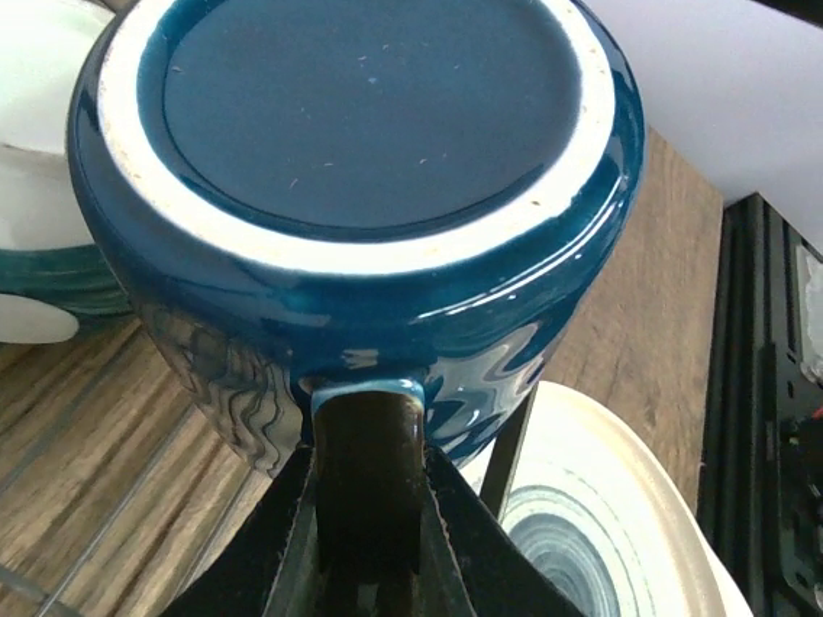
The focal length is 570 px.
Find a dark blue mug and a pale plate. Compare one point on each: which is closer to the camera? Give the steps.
Dark blue mug: at (357, 139), depth ≈ 7.3 cm
Pale plate: at (596, 511), depth ≈ 27.4 cm
Depths: 7.3 < 27.4
Closer to the camera: dark blue mug
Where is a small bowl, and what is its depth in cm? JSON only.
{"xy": [0, 262], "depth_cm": 14.0}
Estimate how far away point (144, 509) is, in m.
0.191
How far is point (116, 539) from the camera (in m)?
0.183
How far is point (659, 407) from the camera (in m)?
0.352
